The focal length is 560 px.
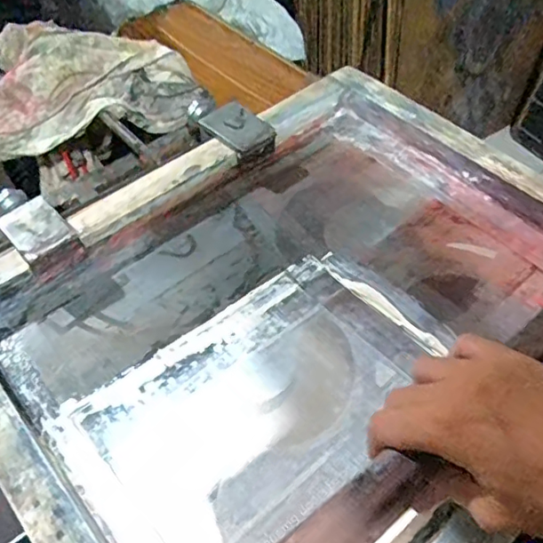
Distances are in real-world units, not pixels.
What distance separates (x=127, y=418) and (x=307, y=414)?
15.0cm

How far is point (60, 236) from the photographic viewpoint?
1.713ft

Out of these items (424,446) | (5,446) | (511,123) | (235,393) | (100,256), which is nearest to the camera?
(424,446)

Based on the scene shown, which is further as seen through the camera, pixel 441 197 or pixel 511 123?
pixel 511 123

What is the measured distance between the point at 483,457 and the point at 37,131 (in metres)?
0.631

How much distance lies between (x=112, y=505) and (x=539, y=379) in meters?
0.310

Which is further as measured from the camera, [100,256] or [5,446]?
[100,256]

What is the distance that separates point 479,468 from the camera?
11.00 inches

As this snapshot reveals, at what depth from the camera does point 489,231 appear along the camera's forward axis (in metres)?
0.586

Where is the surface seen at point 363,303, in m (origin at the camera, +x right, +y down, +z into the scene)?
(0.087, 0.030, 0.530)

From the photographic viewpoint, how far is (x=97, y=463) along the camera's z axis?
436 mm

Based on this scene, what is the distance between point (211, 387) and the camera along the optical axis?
1.569 ft

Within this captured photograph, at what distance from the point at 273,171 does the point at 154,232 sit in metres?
0.155

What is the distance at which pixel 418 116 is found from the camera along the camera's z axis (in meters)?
0.645

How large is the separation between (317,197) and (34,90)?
368 millimetres

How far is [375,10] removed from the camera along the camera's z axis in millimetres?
1354

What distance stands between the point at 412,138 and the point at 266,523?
0.448 meters

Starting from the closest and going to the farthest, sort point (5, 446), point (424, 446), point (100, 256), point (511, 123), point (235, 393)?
point (424, 446) < point (5, 446) < point (235, 393) < point (100, 256) < point (511, 123)

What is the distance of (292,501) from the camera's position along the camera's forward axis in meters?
0.415

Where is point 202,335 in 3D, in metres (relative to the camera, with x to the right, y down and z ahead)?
(-0.063, 0.058, 0.508)

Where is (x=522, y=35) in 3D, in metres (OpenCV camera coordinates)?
(0.686, -0.644, 1.587)

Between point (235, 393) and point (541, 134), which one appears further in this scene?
point (541, 134)

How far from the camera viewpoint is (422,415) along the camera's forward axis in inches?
11.88
